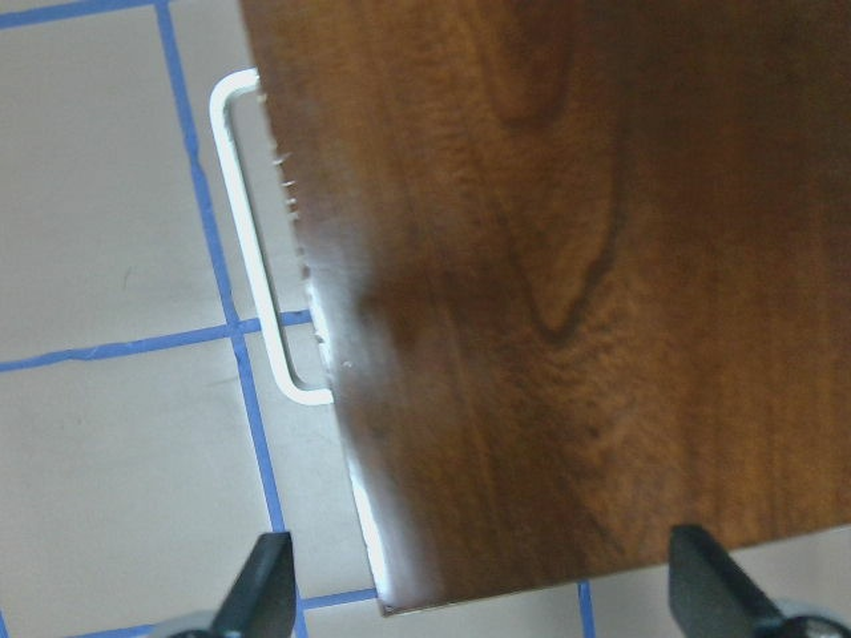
Input: Is the white handle sitting left or right of the fingertips?
Output: Left
Input: tcp to the white handle along the approach axis, how far
Roughly is fine.
Output: 7 inches
